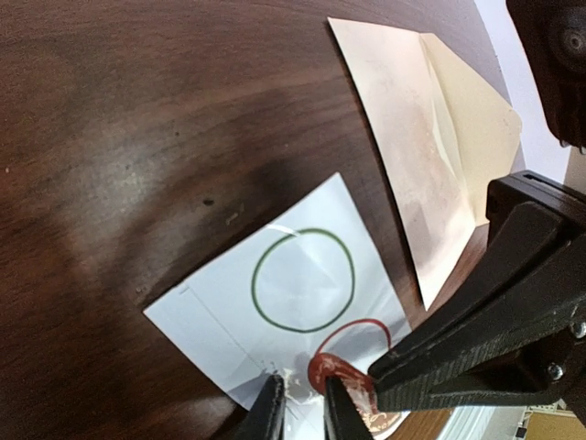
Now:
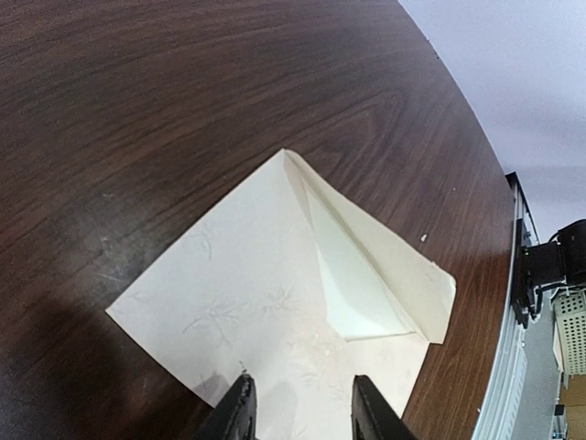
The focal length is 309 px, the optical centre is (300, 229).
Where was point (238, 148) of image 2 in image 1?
[396, 15]
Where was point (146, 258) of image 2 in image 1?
[351, 18]
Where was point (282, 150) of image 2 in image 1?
[417, 33]
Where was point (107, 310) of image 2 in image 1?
[327, 19]
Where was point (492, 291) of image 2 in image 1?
hidden
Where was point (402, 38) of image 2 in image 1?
[480, 40]
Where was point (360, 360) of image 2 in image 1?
[442, 183]
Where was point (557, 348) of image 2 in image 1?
hidden
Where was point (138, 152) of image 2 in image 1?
out of view
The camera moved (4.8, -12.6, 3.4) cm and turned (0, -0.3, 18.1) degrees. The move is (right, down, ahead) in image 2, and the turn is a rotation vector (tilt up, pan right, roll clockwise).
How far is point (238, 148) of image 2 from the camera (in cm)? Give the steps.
Same point in image 1: (396, 15)
Lens distortion: too large to triangulate
Depth ≈ 14.1 cm
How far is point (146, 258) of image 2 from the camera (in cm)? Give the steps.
Same point in image 1: (351, 18)
Lens distortion: too large to triangulate
Depth ≈ 10.4 cm
